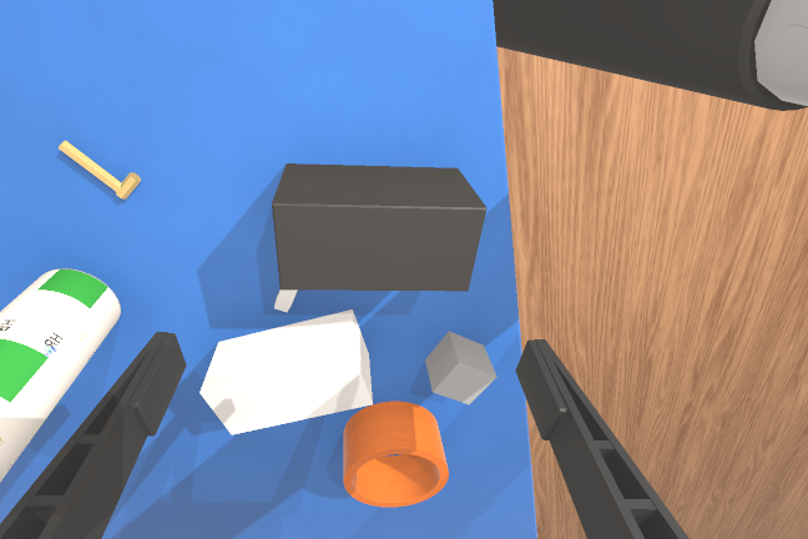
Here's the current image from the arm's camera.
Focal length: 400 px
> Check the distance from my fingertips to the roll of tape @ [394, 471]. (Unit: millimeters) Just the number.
332
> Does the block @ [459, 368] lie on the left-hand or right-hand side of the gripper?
right
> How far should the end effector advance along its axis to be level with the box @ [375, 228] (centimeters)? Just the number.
10.1
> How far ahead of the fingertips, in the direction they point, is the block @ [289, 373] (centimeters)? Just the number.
10.2
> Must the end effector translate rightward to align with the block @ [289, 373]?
no
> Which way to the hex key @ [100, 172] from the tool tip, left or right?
left
